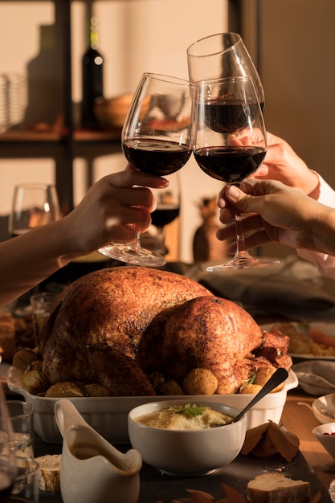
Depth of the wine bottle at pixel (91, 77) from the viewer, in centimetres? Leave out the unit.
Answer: 358.5
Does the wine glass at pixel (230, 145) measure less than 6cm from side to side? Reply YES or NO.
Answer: NO
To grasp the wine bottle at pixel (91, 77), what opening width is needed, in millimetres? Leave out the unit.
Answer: 64
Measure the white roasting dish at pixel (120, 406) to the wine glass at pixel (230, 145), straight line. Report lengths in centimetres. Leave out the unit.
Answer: 30.6
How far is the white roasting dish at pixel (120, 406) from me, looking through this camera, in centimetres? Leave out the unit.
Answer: 121.3
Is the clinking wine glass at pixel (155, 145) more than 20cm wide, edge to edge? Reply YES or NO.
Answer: NO
